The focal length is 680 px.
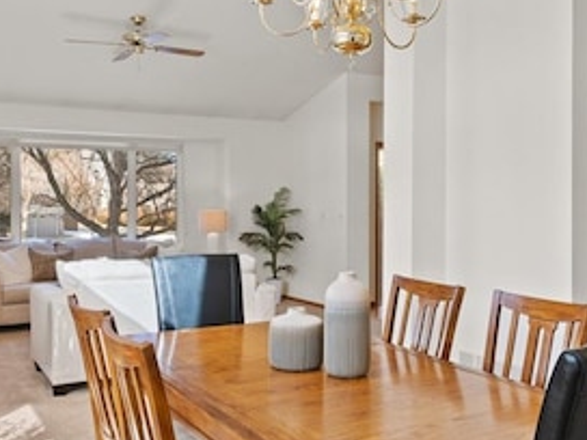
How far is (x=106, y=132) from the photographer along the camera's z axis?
7.71m

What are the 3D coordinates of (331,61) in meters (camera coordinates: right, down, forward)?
(0.41, -1.72, 7.29)

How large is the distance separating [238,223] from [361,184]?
175 centimetres

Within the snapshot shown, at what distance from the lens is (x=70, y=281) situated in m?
4.69

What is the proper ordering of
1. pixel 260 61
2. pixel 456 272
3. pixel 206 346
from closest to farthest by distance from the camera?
pixel 206 346, pixel 456 272, pixel 260 61

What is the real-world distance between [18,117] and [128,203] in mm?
1793

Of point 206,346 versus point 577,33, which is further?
point 577,33

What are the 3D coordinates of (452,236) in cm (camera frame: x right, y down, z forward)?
(99, 10, 425)

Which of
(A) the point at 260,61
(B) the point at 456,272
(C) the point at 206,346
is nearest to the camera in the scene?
(C) the point at 206,346

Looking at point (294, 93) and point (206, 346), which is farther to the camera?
point (294, 93)

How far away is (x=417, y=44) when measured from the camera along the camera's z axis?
13.7 ft

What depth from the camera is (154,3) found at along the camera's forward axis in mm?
5631

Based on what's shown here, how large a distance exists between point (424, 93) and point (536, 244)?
1.15 meters

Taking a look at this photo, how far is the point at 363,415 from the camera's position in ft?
5.52

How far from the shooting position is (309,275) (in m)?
8.30

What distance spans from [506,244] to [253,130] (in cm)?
513

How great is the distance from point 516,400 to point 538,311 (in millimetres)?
387

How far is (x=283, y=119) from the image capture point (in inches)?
343

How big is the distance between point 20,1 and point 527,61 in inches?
156

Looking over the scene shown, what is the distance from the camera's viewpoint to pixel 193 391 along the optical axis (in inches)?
74.4

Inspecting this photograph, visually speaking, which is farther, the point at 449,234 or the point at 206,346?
the point at 449,234

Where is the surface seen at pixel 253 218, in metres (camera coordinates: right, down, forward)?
(-0.49, -0.02, 8.58)

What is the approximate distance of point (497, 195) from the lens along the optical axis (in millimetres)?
3940
